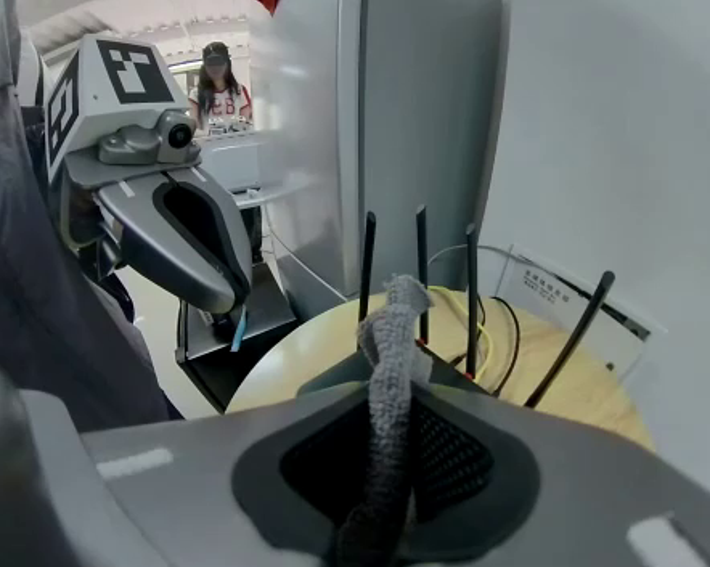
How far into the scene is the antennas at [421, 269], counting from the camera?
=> Roughly 28.6 centimeters.
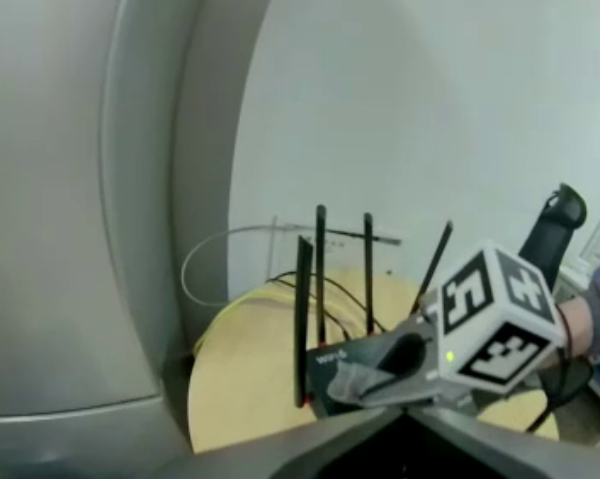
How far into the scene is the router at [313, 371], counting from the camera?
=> Roughly 28.1 centimeters.
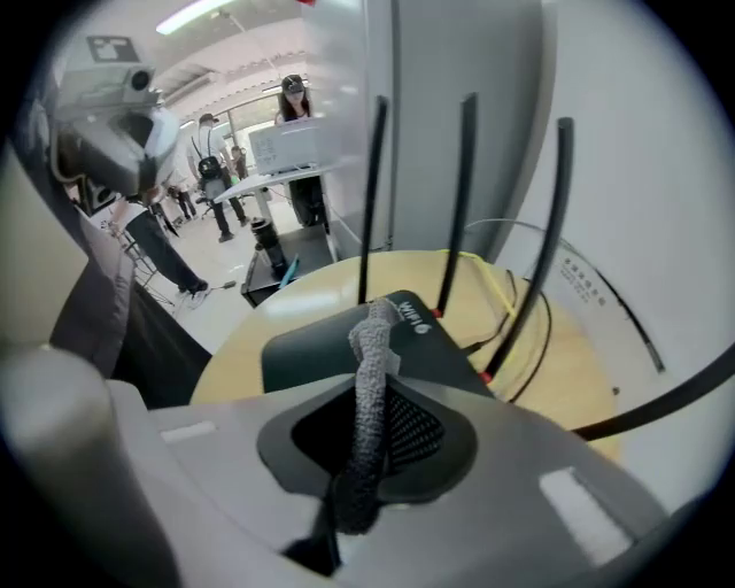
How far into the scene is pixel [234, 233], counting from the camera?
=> Roughly 214.2 centimeters.
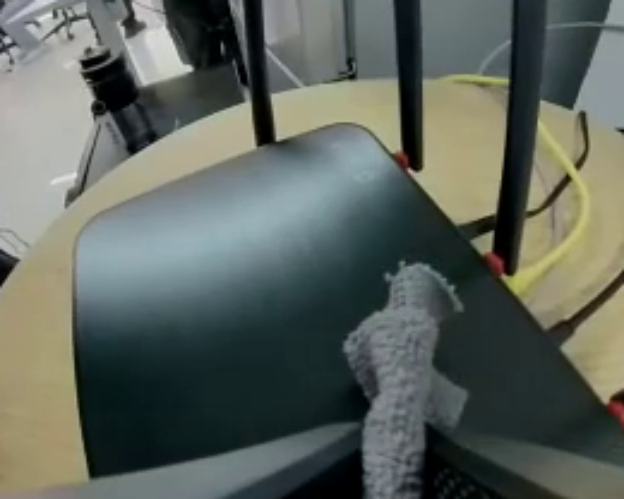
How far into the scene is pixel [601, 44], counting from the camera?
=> Roughly 28.8 centimeters.
